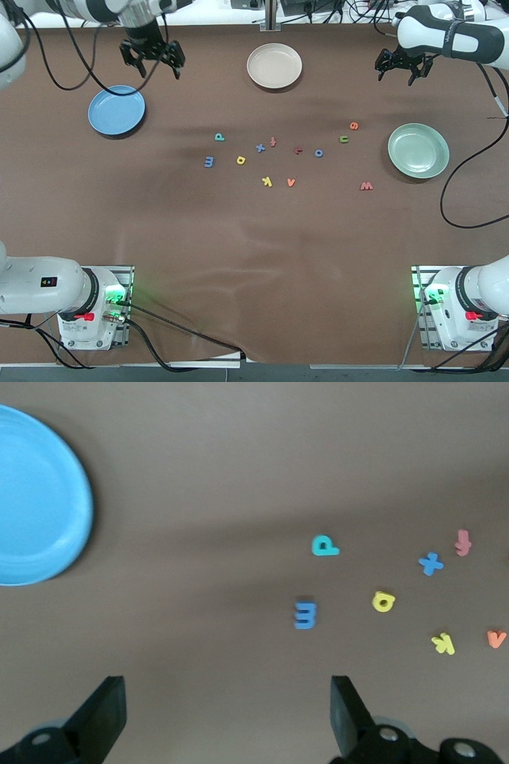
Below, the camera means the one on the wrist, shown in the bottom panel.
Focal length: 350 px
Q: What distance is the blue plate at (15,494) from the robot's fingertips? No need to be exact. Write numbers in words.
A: thirty-seven centimetres
